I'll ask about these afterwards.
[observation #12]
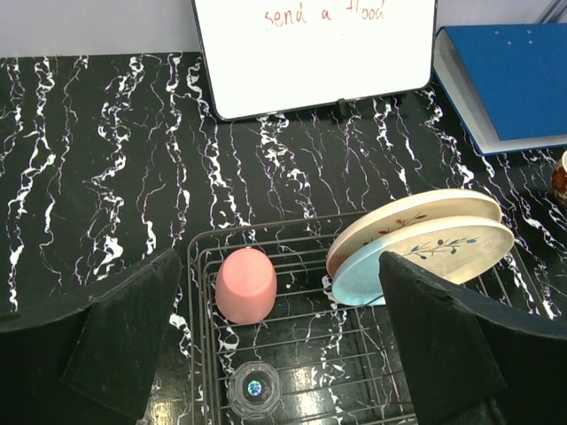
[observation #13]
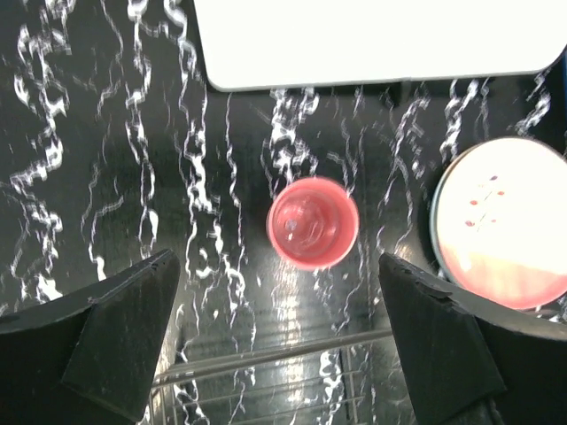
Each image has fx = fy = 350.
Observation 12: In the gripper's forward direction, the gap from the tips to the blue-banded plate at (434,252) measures 13.1 cm.
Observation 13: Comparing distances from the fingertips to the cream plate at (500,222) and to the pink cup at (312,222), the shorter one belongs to the pink cup.
